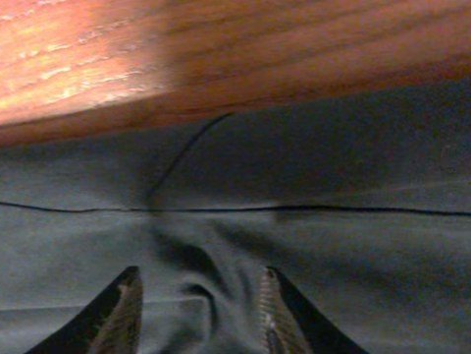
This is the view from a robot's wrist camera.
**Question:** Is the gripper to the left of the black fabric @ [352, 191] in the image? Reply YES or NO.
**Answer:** YES.

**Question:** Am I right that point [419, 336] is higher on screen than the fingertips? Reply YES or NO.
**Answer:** NO.

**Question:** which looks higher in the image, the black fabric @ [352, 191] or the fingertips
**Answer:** The black fabric @ [352, 191].

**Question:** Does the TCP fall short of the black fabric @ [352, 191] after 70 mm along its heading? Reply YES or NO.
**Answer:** NO.

